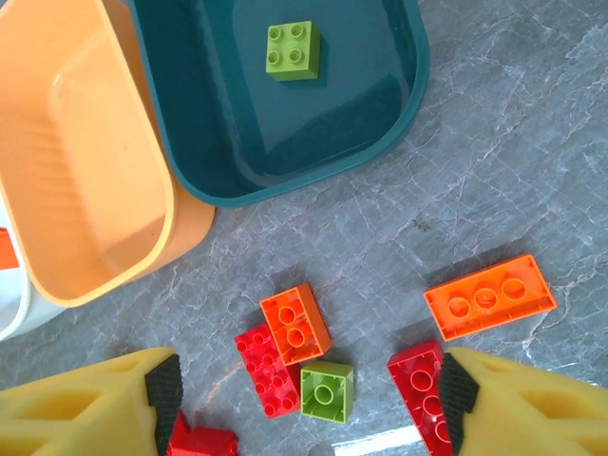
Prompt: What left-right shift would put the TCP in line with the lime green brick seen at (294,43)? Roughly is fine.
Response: Approximately 9mm left.

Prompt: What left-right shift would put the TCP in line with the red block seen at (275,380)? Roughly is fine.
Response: Approximately 23mm left.

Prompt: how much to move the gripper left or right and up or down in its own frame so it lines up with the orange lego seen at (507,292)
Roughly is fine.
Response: Aligning the claw with the orange lego seen at (507,292) in the gripper frame takes 113mm right and 54mm down.

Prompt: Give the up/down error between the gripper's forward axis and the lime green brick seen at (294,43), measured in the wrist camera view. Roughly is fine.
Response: Shift 74mm up to line up.

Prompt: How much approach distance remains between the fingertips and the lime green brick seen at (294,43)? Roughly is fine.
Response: The lime green brick seen at (294,43) is 205mm ahead.

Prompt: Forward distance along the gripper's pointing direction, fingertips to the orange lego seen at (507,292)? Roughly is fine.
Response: About 104mm, forward only.

